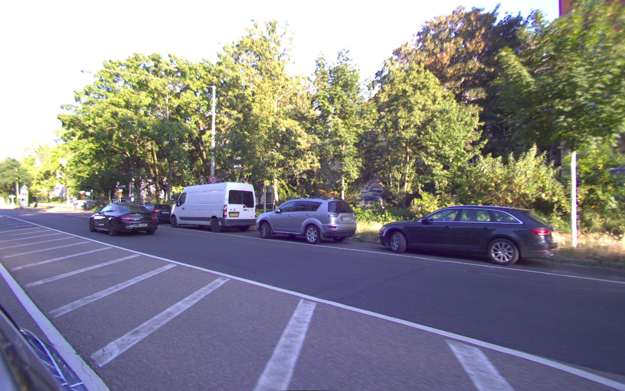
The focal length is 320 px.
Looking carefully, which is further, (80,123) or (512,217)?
(80,123)

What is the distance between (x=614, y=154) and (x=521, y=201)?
11.2ft

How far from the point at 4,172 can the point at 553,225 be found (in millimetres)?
101549

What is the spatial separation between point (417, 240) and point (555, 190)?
7485 millimetres

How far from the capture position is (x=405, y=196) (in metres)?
20.5

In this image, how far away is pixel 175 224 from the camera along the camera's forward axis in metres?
18.9

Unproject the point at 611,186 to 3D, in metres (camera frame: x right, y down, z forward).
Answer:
(11.64, -0.30, 12.42)

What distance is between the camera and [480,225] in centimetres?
836

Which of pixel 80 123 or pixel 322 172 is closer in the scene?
pixel 322 172

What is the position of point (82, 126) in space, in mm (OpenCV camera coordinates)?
(-18617, -5410, 26871)

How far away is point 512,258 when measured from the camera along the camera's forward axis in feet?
26.0

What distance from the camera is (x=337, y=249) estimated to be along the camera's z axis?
11.1 meters

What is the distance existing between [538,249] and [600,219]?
6.72 m

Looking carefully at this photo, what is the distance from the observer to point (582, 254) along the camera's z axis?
28.2 feet

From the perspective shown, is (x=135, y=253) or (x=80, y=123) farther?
(x=80, y=123)

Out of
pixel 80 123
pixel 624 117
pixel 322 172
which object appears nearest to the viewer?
pixel 624 117

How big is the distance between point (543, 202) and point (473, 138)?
13.0ft

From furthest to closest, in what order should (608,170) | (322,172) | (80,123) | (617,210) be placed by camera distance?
(80,123) > (322,172) > (608,170) > (617,210)

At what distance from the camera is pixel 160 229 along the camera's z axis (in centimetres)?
1365

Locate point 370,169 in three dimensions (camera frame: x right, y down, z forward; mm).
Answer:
(4143, -1592, 21516)

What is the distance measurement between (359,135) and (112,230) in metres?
11.8

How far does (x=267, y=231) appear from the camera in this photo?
1331 cm

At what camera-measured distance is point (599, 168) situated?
12.6 metres
